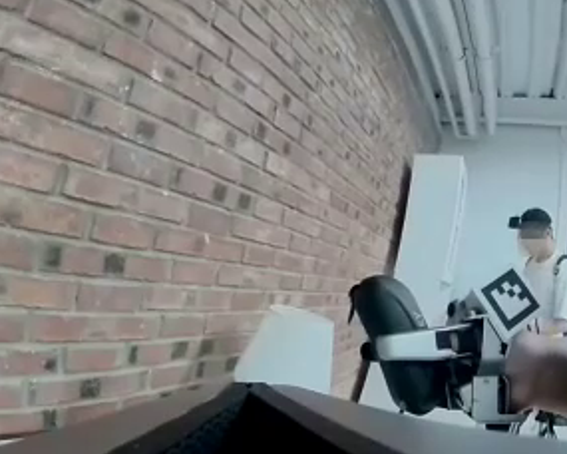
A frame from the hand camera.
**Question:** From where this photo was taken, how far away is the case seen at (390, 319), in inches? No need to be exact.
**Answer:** Looks like 12 inches.

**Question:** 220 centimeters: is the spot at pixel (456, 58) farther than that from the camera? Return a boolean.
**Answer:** false

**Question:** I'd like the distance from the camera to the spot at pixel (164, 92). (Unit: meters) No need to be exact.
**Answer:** Its depth is about 0.49 meters.

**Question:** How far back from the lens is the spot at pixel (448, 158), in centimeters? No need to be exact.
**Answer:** About 157 centimeters.

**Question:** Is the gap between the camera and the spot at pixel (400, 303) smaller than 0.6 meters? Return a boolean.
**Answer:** true

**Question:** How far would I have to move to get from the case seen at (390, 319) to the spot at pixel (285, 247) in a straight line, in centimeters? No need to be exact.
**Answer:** Roughly 56 centimeters in a straight line.

